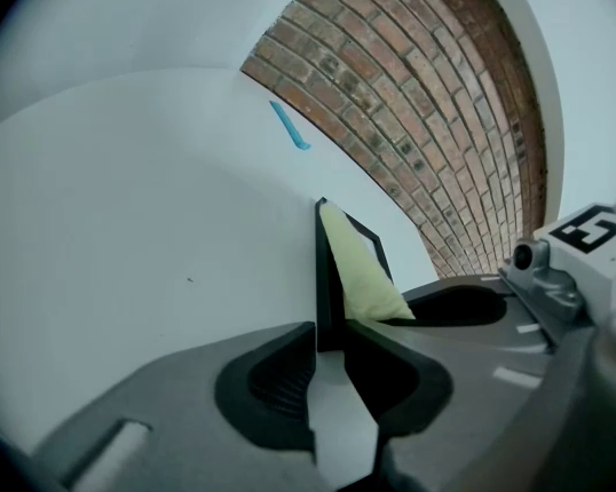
How far is the surface at 291,296 located from the surface at 279,117?
a. 690 mm
b. 160 mm
c. 332 mm
=> c. 332 mm
between the surface at 279,117 and the surface at 395,184 which is further from camera
a. the surface at 279,117
b. the surface at 395,184
=> b. the surface at 395,184
Say the depth of the surface at 429,206.
a. 873 mm
b. 246 mm
c. 375 mm
d. 572 mm
=> d. 572 mm
Estimate the real-world distance between the surface at 395,184 and the surface at 219,131.
a. 552 mm
b. 1081 mm
=> a. 552 mm
